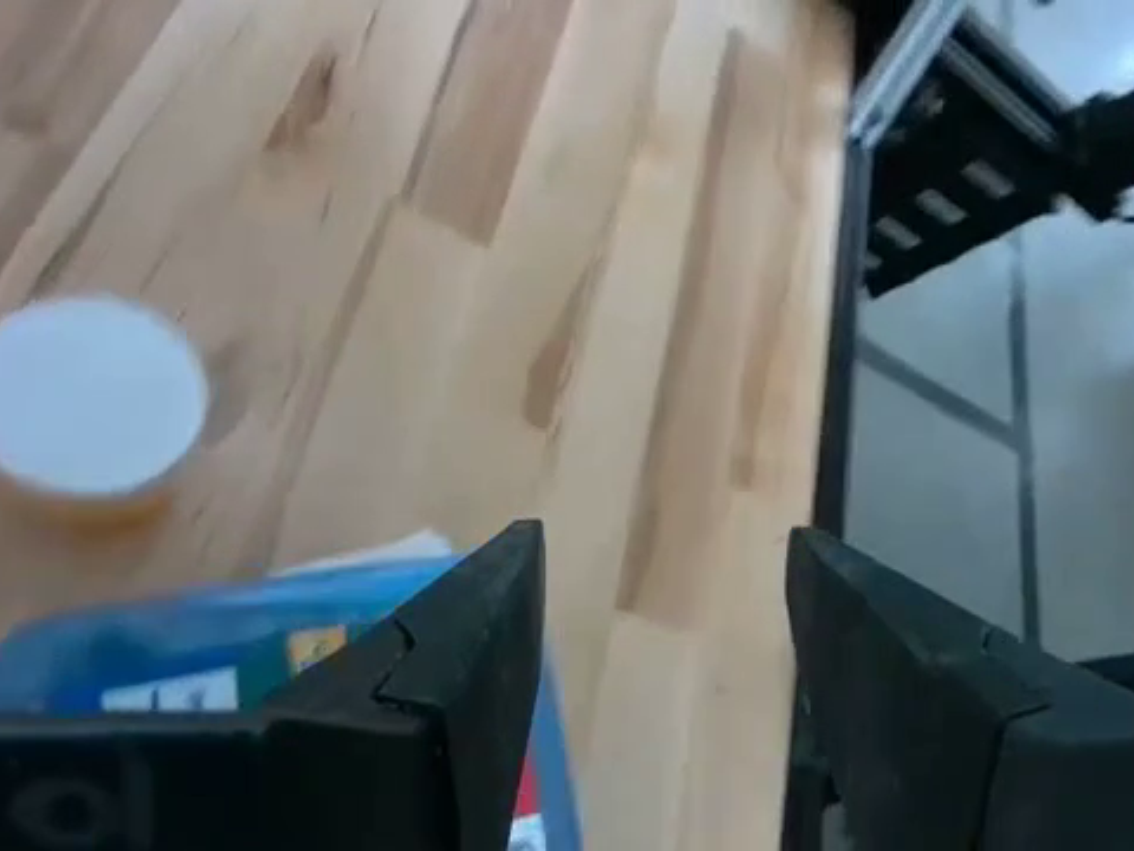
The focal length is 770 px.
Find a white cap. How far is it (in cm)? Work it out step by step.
Location: (86, 386)
Opposite edges: (82, 296), (82, 497)
Size in pixels = 497 − 296 = 201 px
Real size ≈ 4.5 cm
Distance = focal length × real size ÷ size in pixels = 770 × 4.5 ÷ 201 = 17.2 cm
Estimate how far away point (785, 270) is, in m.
0.400
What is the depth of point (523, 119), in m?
0.336
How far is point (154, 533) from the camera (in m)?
0.220
